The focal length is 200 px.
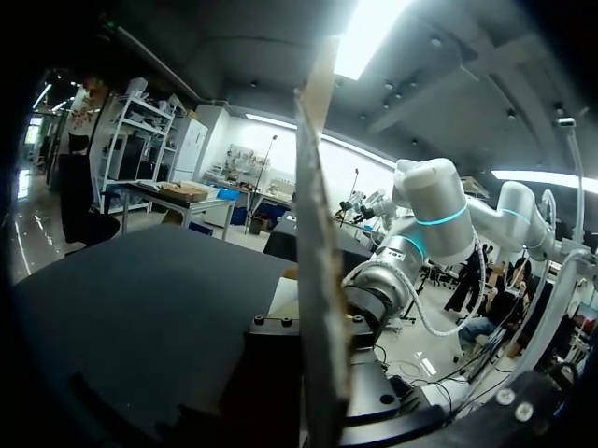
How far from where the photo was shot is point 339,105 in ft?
12.303

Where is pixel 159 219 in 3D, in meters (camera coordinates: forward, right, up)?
(2.530, -2.412, 0.179)

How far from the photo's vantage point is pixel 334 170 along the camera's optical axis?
4.724 metres

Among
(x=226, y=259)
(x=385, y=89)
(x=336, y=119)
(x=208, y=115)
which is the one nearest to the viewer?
(x=226, y=259)

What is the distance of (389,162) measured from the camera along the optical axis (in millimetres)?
4789

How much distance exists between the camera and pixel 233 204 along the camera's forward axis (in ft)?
7.158

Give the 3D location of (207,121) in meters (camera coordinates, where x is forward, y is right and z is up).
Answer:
(3.512, -2.244, 2.459)

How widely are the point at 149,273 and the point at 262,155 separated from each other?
4673 millimetres

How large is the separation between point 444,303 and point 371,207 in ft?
9.736

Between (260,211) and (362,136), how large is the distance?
2991mm

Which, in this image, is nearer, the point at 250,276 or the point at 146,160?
the point at 250,276

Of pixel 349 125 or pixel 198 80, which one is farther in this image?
pixel 349 125

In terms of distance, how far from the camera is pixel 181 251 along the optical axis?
489mm

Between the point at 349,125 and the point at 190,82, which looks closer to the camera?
the point at 190,82

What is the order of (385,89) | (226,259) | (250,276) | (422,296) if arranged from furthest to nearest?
1. (422,296)
2. (385,89)
3. (226,259)
4. (250,276)

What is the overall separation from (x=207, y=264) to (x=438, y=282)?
5.382 meters

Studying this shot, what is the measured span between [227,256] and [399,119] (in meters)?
3.650

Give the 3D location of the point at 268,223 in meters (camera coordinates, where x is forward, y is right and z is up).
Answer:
(4.007, -0.804, 0.149)

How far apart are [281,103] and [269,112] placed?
1.214ft

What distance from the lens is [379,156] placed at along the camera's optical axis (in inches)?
182.45

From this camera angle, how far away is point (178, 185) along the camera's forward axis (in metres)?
1.402

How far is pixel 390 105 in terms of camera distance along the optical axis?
2765 millimetres

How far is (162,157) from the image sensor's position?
2641 mm
